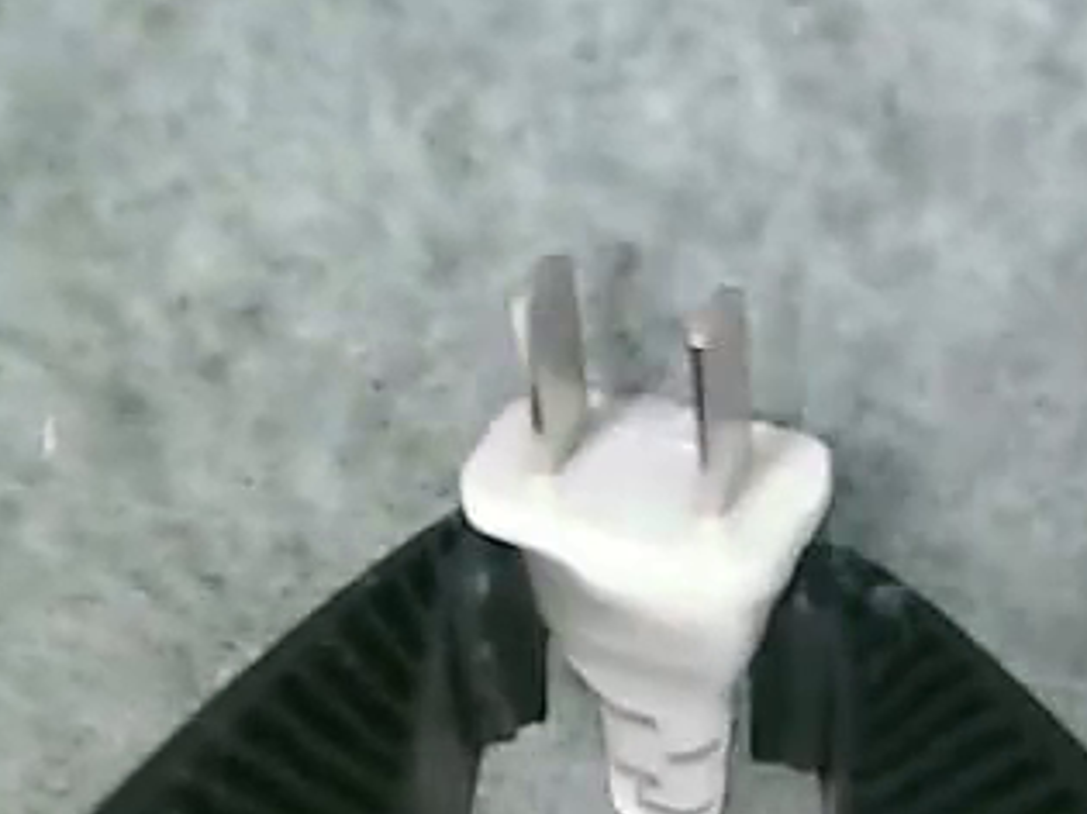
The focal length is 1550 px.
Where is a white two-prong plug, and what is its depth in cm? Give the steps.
Position in the image: (664, 519)
Edge pixels: (464, 492), (781, 589)
Size in pixels = √((781 − 464)² + (589 − 492)²) = 332 px
Actual size ≈ 2.3 cm
Depth = focal length × actual size ÷ size in pixels = 1550 × 2.3 ÷ 332 = 10.7 cm
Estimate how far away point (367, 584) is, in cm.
10.8
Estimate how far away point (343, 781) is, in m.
0.09
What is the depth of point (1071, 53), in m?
0.10
